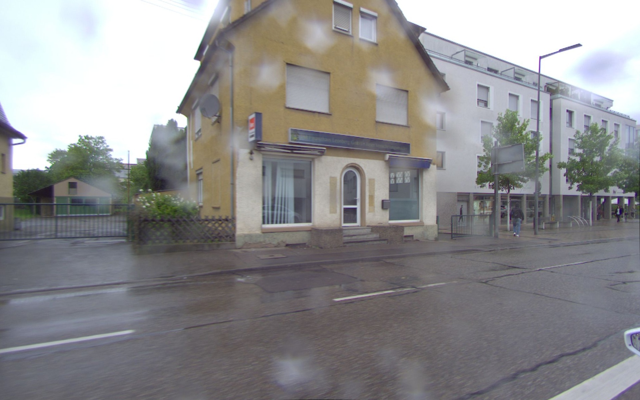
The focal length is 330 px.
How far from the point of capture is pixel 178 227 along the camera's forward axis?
9.40m

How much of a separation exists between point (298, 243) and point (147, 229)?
15.3 ft

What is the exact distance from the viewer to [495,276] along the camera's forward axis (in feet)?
23.6

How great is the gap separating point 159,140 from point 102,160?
50.6m

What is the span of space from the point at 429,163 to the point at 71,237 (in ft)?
47.1

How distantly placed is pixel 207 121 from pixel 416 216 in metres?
9.68

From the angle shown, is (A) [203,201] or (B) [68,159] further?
(B) [68,159]

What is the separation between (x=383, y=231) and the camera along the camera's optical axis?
12.3m

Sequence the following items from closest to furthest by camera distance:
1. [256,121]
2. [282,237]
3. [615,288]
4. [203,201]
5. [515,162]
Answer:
[615,288], [256,121], [282,237], [203,201], [515,162]

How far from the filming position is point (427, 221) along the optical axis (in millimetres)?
14597

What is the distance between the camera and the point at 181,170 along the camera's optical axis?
26704mm

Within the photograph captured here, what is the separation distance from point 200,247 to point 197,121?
768 centimetres

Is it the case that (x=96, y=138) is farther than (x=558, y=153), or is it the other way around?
(x=96, y=138)

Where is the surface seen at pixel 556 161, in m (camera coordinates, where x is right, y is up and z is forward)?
(22.31, 3.72, 31.23)

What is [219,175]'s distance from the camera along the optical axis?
461 inches

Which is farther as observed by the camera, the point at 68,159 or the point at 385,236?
the point at 68,159

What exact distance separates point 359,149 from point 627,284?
8.46m

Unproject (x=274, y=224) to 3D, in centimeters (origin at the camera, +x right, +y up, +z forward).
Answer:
(-161, -71, 1105)

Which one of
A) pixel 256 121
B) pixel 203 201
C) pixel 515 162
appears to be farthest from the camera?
pixel 515 162

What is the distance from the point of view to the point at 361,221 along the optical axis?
12.8 m

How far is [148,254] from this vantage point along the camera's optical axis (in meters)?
8.89

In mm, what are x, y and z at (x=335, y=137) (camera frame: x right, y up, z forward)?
(492, 2298, 12003)

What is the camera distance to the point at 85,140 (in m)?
64.7
